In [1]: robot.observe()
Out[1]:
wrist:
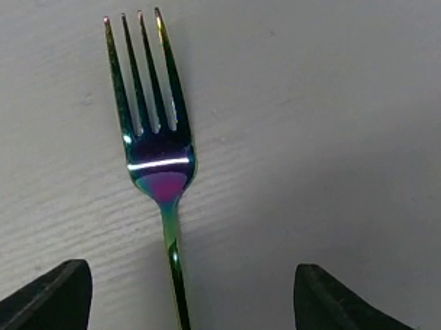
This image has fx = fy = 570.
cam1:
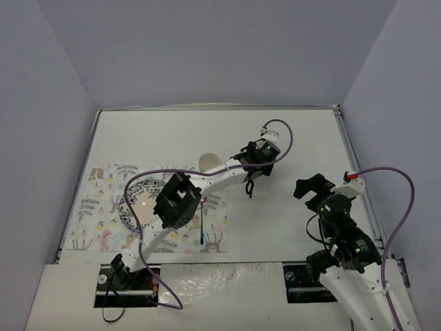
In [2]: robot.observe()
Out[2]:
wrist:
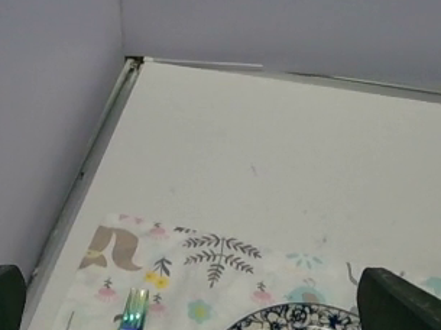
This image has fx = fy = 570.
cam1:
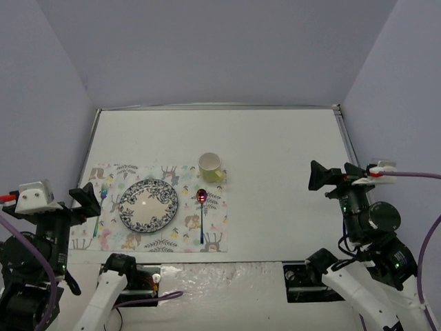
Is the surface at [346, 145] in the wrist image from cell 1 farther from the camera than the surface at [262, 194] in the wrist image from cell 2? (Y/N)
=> N
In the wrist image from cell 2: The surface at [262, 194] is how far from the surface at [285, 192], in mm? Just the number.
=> 29
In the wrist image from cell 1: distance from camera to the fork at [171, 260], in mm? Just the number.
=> 190
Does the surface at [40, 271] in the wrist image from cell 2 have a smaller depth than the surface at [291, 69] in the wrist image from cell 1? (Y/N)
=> N
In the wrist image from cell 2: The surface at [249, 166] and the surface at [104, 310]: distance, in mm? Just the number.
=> 262
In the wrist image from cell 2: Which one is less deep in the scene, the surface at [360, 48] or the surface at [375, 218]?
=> surface at [375, 218]
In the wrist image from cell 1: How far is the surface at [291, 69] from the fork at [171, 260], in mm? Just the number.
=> 76
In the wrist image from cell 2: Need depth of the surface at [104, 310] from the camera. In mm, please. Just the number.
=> 565
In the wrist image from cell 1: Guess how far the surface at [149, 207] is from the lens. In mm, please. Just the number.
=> 193
